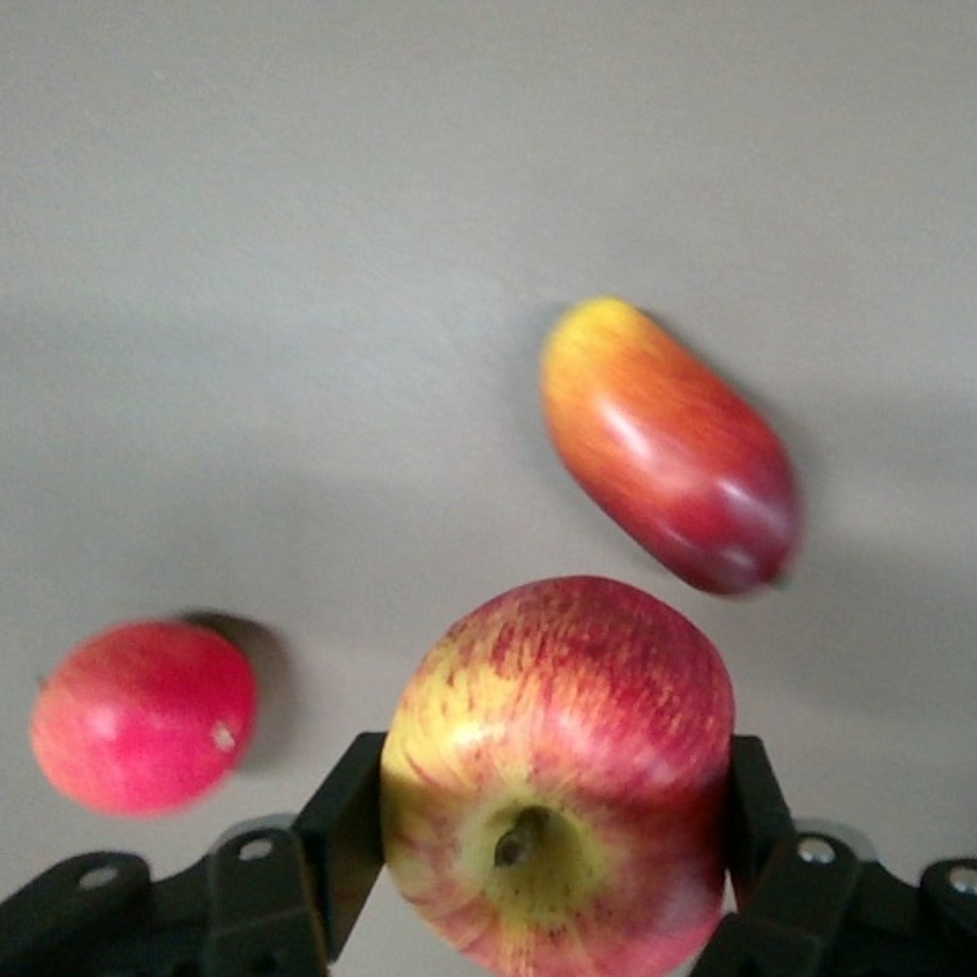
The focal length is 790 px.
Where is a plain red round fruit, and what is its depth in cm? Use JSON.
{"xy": [145, 719], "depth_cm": 29.0}
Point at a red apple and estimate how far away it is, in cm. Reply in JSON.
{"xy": [560, 758], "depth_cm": 12.7}
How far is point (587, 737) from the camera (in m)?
0.127
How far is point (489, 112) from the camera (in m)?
0.307
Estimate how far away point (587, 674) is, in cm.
13.2
